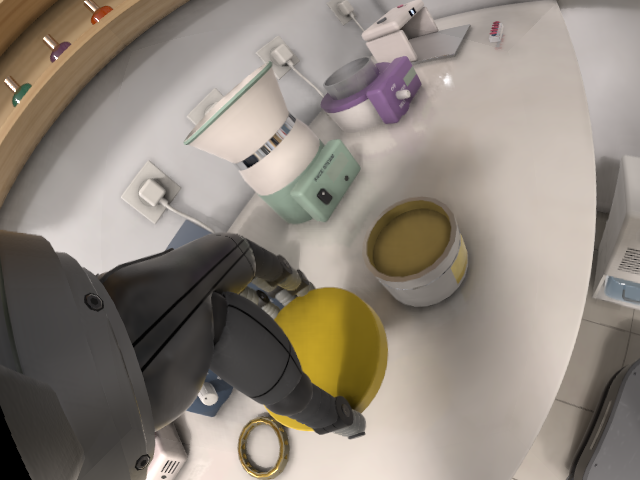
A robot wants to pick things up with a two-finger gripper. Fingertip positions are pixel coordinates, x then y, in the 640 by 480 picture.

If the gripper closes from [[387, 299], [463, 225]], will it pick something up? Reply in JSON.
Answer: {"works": true}

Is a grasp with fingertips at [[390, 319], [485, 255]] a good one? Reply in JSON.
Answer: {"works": false, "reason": "slips"}

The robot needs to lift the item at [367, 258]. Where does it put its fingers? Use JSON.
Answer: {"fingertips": [[379, 287], [464, 233]]}

